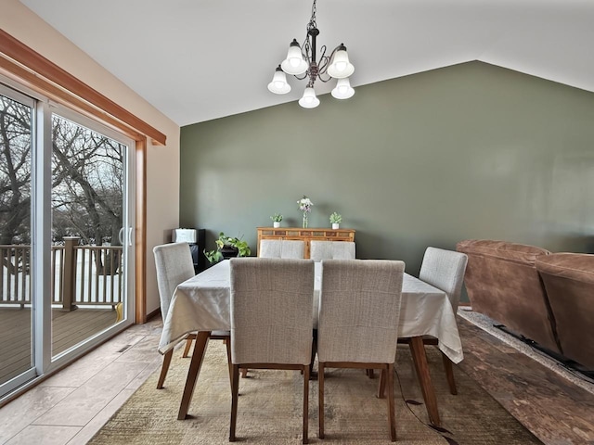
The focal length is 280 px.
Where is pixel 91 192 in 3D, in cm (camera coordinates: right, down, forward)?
(-182, -27, 250)

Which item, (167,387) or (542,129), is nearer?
(167,387)

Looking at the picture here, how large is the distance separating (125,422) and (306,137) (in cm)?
344

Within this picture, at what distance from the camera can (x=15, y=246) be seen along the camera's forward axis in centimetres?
180

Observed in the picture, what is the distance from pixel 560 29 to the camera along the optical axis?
9.60ft

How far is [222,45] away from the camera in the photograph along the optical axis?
2.50m

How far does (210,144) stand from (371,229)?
2.52 m

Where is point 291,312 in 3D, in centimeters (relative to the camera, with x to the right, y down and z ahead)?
(-3, 45, 142)

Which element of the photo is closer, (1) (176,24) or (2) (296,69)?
(2) (296,69)

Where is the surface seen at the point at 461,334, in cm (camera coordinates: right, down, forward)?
(164, 112, 282)

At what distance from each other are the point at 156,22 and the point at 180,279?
1.88m

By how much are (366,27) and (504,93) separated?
2477mm

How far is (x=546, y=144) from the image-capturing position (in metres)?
3.89

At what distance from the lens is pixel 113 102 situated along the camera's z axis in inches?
95.3

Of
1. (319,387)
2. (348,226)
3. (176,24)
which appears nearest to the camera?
(319,387)

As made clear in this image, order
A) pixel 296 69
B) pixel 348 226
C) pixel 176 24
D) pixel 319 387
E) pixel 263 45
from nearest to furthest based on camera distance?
pixel 319 387 → pixel 296 69 → pixel 176 24 → pixel 263 45 → pixel 348 226

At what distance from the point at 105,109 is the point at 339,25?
217 cm

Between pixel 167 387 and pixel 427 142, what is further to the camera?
pixel 427 142

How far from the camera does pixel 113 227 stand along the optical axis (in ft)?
9.13

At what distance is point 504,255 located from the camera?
2438 mm

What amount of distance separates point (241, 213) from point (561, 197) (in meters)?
4.41

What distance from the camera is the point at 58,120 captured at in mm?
2125

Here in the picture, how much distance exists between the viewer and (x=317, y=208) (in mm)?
3895
